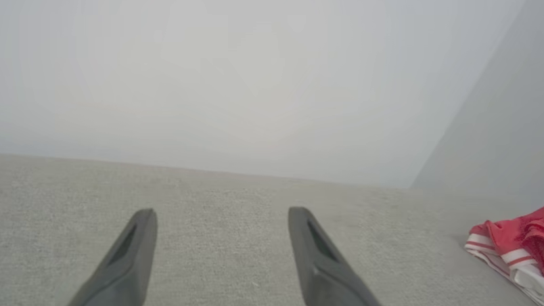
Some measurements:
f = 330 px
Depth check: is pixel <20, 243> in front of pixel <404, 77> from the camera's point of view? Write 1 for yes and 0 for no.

1

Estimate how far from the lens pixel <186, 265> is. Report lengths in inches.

9.0 inches

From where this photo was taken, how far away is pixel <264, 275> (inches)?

9.6 inches

